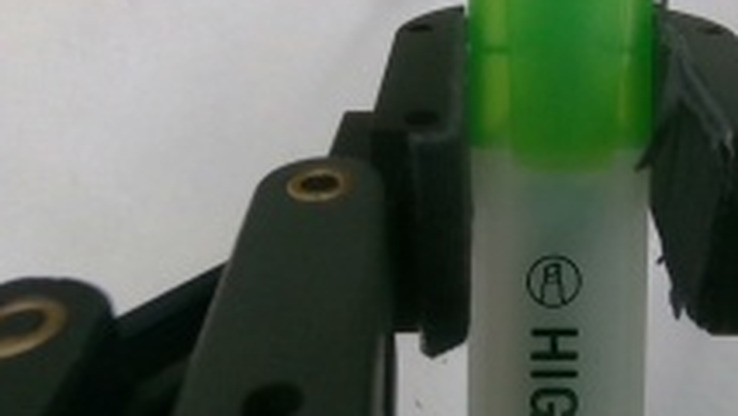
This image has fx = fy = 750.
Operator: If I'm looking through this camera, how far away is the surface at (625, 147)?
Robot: About 9.8 cm
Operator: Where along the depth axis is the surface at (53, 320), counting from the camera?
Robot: About 7.0 cm
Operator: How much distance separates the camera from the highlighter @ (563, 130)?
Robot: About 9.8 cm
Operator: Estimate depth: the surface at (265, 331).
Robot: About 6.5 cm
